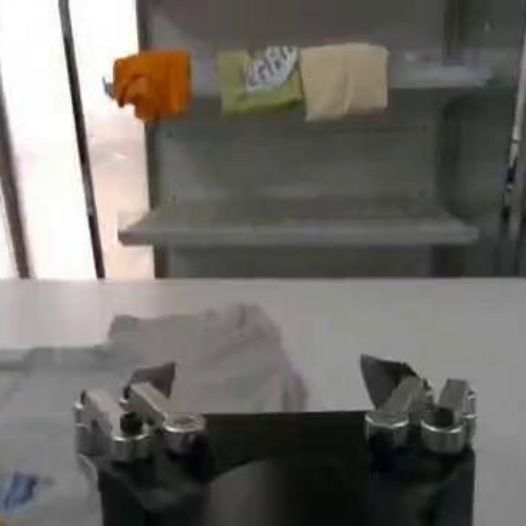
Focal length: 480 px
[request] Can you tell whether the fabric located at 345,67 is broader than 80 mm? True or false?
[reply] True
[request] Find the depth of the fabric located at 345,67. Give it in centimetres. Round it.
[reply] 107 cm
